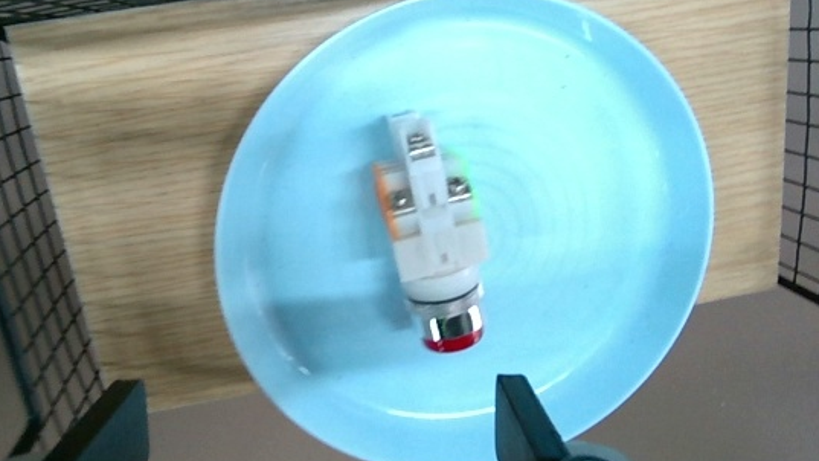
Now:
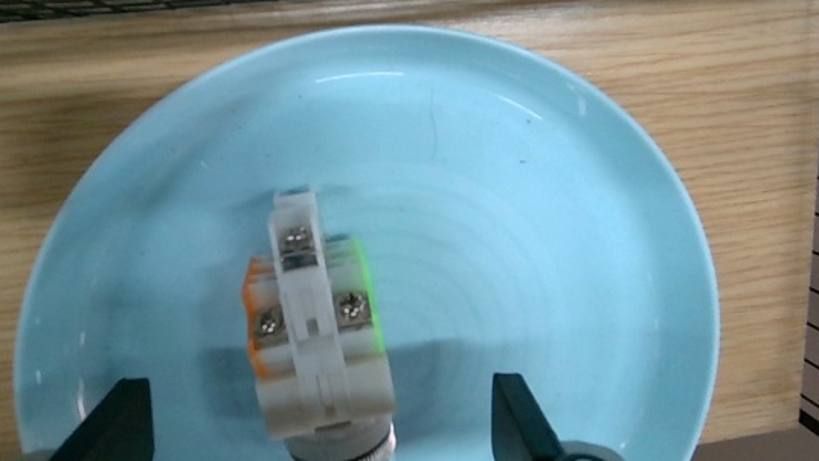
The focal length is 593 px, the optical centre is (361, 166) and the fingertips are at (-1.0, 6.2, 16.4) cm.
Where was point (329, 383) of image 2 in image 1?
[443, 239]
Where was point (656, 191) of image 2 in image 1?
[665, 103]
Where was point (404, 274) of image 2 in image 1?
[479, 175]
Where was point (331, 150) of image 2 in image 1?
[423, 84]
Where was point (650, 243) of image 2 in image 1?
[661, 144]
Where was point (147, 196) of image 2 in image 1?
[295, 124]
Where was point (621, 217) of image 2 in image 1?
[638, 127]
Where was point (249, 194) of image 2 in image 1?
[366, 119]
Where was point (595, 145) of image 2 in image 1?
[619, 72]
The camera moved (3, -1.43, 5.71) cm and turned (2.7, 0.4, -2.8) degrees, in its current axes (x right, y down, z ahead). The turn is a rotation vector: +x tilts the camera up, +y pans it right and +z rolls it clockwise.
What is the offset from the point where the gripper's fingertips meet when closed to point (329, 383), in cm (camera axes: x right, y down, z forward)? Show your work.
Match in image 1: (443, 239)
Lens distortion: small
Without the rotation = (443, 239) rotated by (-2.7, -0.4, 2.8) degrees = (435, 271)
Shift in y = 271 - 383 = -112 px
Pixels from centre = 271 - 166 = 105 px
Depth = (focal length * move down - pixels from centre * move ahead) / shift = (593 * (-1.43) - 105 * 5.71) / (-112) = (-847.99 - 599.55) / (-112) = -1447.54 / (-112) = 12.9 cm
Right of the camera = (x - centre x) * depth / focal length = (329 - 361) * 12.9 / 593 = -0.7 cm
Down from the camera = (y - centre y) * depth / focal length = (383 - 166) * 12.9 / 593 = 4.7 cm
From the fingertips = (right, down, depth) - fingertips = (-0.7, 4.7, 12.9) - (-1.0, 6.2, 16.4) = (0.3, -1.5, -3.5) cm
Between the fingers? maybe
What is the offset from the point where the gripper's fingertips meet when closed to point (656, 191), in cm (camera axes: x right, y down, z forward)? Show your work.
Match in image 1: (665, 103)
Lens distortion: small
Without the rotation = (665, 103) rotated by (-2.7, -0.4, 2.8) degrees = (661, 146)
Shift in y = 146 - 191 = -45 px
Pixels from centre = 146 - 166 = -20 px
Depth = (focal length * move down - pixels from centre * move ahead) / shift = (593 * (-1.43) - (-20) * 5.71) / (-45) = (-847.99 - (-114.2)) / (-45) = -733.79 / (-45) = 16.3 cm
Right of the camera = (x - centre x) * depth / focal length = (656 - 361) * 16.3 / 593 = 8.1 cm
Down from the camera = (y - centre y) * depth / focal length = (191 - 166) * 16.3 / 593 = 0.7 cm
From the fingertips = (right, down, depth) - fingertips = (8.1, 0.7, 16.3) - (-1.0, 6.2, 16.4) = (9.1, -5.5, -0.1) cm
Between the fingers? no
